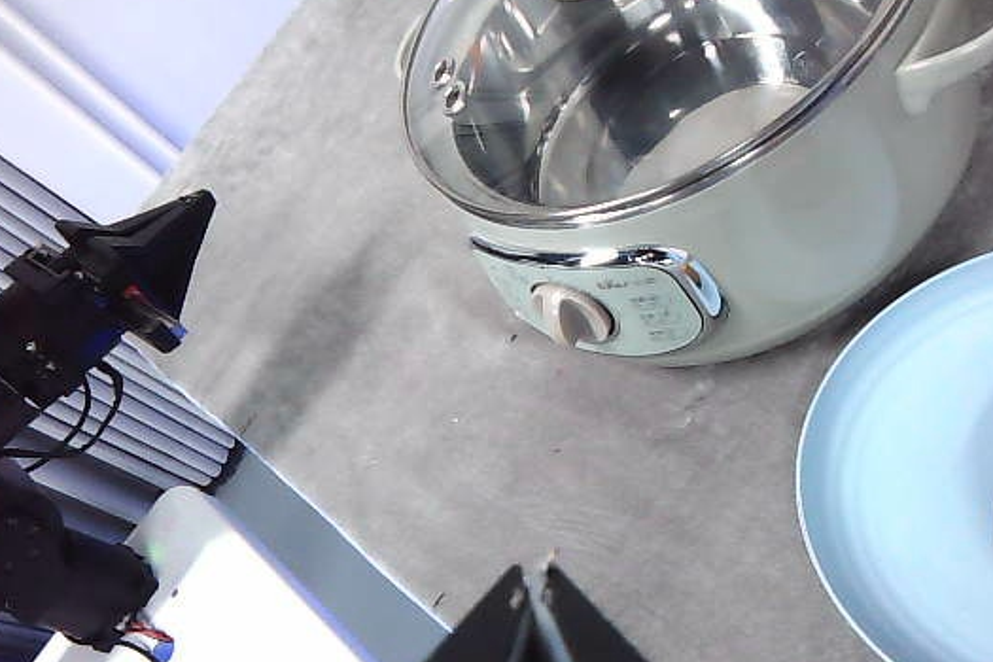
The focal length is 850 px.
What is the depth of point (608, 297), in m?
0.358
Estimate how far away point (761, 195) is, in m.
0.315
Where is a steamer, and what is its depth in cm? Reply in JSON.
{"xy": [744, 254], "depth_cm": 33.5}
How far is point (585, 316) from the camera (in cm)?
37.2
